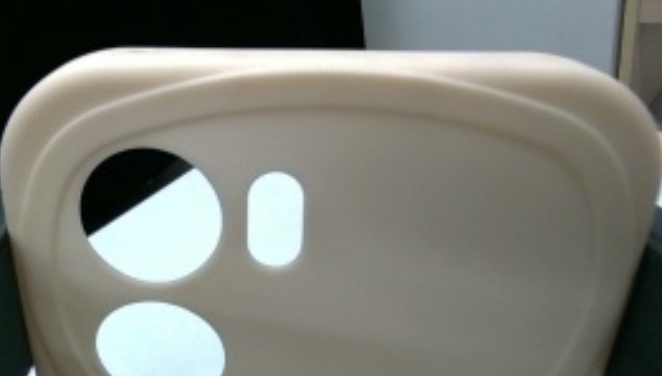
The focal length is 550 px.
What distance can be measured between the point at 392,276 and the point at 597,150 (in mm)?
29

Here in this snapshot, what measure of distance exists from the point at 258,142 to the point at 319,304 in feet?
0.079

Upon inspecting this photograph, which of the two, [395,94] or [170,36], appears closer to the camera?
[395,94]

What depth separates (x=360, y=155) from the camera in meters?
0.070

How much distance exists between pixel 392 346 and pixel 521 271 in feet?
0.065

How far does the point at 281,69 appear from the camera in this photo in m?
0.064

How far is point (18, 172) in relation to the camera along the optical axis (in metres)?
0.065

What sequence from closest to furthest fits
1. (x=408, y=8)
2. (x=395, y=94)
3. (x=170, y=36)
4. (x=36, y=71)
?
(x=395, y=94) < (x=36, y=71) < (x=170, y=36) < (x=408, y=8)

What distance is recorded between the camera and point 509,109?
6.9cm

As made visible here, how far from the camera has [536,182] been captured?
73 mm

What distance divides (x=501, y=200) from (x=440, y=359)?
0.024 meters

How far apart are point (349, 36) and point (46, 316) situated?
1.551m

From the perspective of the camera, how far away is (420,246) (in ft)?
0.245

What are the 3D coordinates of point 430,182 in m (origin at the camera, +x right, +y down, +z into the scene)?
(0.012, -0.001, 0.072)

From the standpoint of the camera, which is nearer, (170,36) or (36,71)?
(36,71)

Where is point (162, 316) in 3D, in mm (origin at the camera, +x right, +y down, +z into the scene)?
(-114, 88, 364)

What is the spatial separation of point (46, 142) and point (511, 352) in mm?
68

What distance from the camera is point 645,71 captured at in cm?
152.8

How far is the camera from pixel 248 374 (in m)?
0.080

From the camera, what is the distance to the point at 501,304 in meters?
0.078

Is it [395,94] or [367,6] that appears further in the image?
[367,6]

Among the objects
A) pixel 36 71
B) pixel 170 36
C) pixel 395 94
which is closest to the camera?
pixel 395 94

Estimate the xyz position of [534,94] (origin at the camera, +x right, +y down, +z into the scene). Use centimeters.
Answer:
(2.4, -1.1, 6.9)
